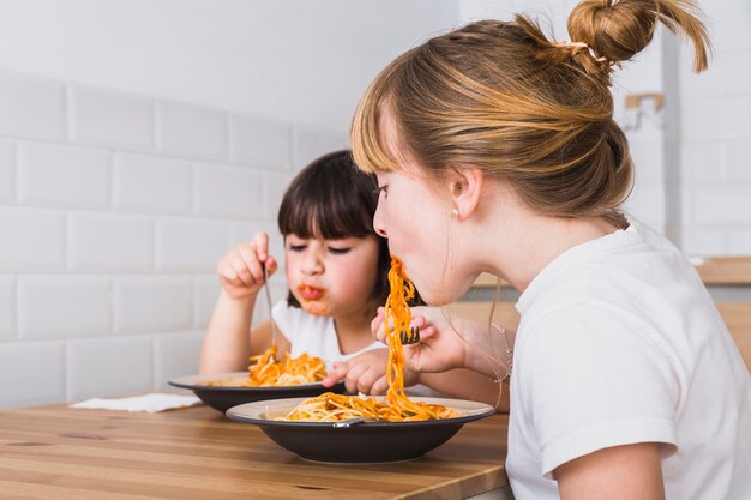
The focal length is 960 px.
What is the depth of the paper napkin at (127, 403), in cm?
157.2
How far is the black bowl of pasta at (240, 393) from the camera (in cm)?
137.8
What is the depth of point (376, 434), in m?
1.003
